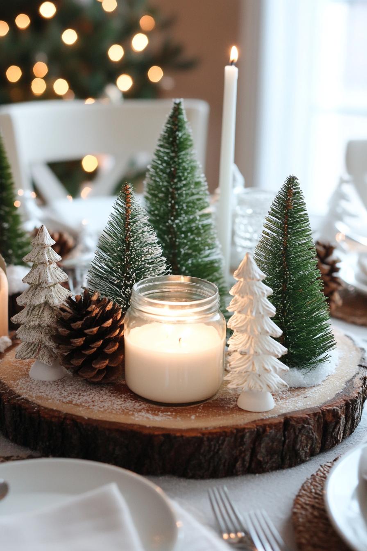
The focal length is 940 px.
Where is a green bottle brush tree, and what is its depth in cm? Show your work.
Position in the image: (295, 280)
Endpoints: (285, 181), (310, 369)
Size in the image = sqrt((310 - 285)**2 + (369 - 181)**2) = 190 px
True size ~ 16.1 cm
Distance from the camera = focal length * true size / size in the image = 940 * 16.1 / 190 = 79.7 cm
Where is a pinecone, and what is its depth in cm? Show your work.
Position in the image: (91, 338)
Endpoints: (85, 289), (99, 382)
Size in the image = sqrt((99 - 85)**2 + (382 - 289)**2) = 94 px
True size ~ 7.7 cm
Distance from the camera = focal length * true size / size in the image = 940 * 7.7 / 94 = 77.0 cm
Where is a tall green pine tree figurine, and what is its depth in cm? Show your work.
Position in the image: (182, 205)
Endpoints: (174, 101), (224, 310)
Size in the image = sqrt((224 - 174)**2 + (310 - 101)**2) = 215 px
True size ~ 20.1 cm
Distance from the camera = focal length * true size / size in the image = 940 * 20.1 / 215 = 87.9 cm
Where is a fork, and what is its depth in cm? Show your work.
Position in the image: (229, 518)
Endpoints: (213, 488), (248, 549)
Size in the image = sqrt((248 - 213)**2 + (549 - 488)**2) = 70 px
True size ~ 5.1 cm
Distance from the camera = focal length * true size / size in the image = 940 * 5.1 / 70 = 68.5 cm
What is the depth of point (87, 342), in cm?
77.9
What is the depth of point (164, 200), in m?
0.886
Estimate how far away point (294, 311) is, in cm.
80.3
